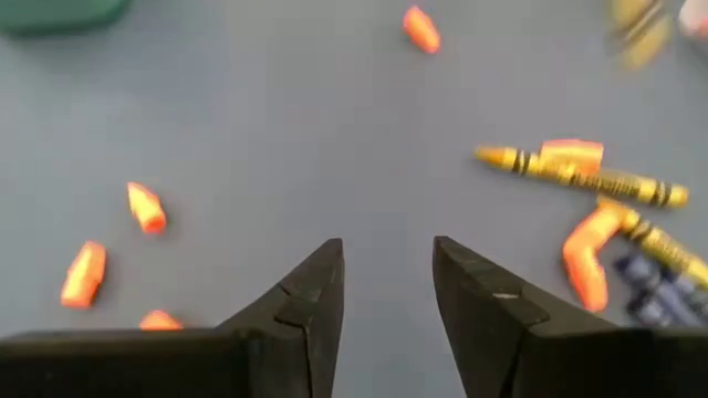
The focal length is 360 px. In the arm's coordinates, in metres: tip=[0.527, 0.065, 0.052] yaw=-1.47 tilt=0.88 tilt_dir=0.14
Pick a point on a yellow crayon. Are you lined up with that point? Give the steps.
Yellow crayon: pixel (655, 192)
Going straight down, the gripper lands at: (384, 297)
Error right in the picture ≈ 0.123 m
Error up in the picture ≈ 0.043 m
Picture right, in the arm's axes = (cos(yaw), sin(yaw)) = (cos(-1.47), sin(-1.47)) = (0.101, -0.995)
Picture up, in the arm's axes = (-sin(yaw), cos(yaw)) = (0.995, 0.101)
Move = error right × picture right + error up × picture up = 0.123 × (0.101, -0.995) + 0.043 × (0.995, 0.101) = (0.055, -0.118) m
New position = tip + move = (0.527, 0.065) + (0.055, -0.118) = (0.582, -0.053) m
Distance to move = √(0.055² + (-0.118)²) = 0.130 m
Lined up (within 0.02 m)? 0.130 ≥ 0.02, so no
